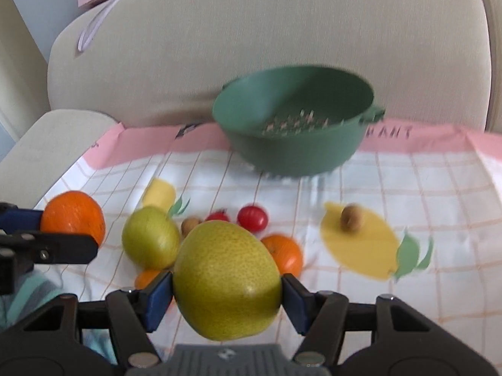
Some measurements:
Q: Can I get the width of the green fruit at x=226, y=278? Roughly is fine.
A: about 48 millimeters
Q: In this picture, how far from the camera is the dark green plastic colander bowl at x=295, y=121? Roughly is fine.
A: about 407 millimeters
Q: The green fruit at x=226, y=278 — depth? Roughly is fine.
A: about 116 millimeters
